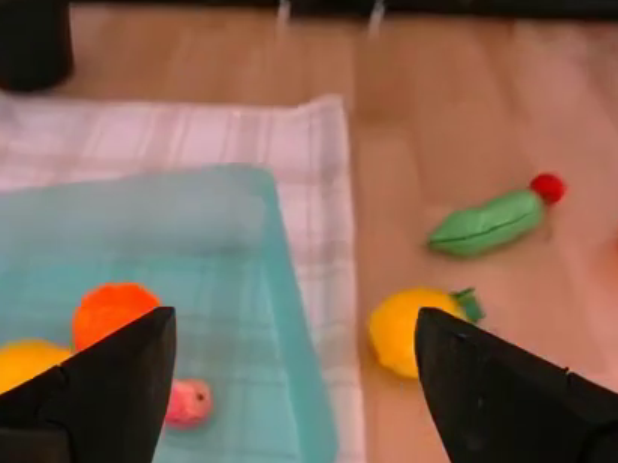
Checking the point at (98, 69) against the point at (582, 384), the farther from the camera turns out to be the point at (98, 69).
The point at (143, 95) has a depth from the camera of 45.1 cm.
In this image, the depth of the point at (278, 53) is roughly 51.4 cm.
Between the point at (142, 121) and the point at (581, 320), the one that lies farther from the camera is the point at (142, 121).
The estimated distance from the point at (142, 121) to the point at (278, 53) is 17.2 cm.
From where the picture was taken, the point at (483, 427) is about 8.2 cm away.
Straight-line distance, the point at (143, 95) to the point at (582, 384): 45.2 cm.
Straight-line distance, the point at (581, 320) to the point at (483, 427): 28.9 cm.
